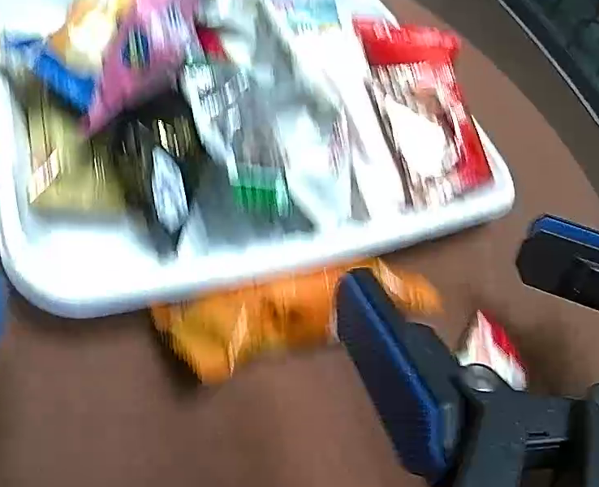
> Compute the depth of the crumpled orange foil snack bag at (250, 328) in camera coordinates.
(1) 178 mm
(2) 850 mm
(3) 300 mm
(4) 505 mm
1
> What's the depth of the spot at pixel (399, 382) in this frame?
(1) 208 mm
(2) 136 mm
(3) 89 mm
3
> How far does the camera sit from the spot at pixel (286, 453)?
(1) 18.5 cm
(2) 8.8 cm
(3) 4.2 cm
1
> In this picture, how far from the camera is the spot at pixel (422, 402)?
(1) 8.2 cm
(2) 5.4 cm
1
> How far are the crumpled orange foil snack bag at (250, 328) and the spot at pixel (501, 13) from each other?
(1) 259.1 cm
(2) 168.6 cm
1
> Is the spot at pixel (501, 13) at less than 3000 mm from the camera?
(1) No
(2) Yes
2
